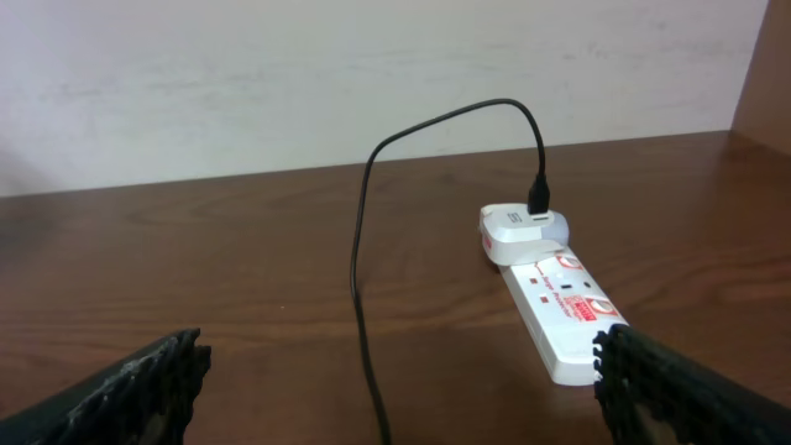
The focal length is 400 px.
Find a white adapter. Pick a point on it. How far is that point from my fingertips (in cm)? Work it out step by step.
Where the fingertips would meet: at (390, 367), depth ≈ 9.5 cm
White adapter: at (566, 309), depth ≈ 28.7 cm
Forward = object depth − fingertip depth = 28.7 − 9.5 = 19.2 cm
Right of the fingertips ≈ 12.6 cm
Down from the fingertips ≈ 2.9 cm
Distance = √(forward² + right² + down²) = √(19.2² + 12.6² + 2.9²) = 23.1 cm
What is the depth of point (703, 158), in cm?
51.4
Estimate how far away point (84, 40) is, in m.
0.512
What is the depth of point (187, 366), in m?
0.093
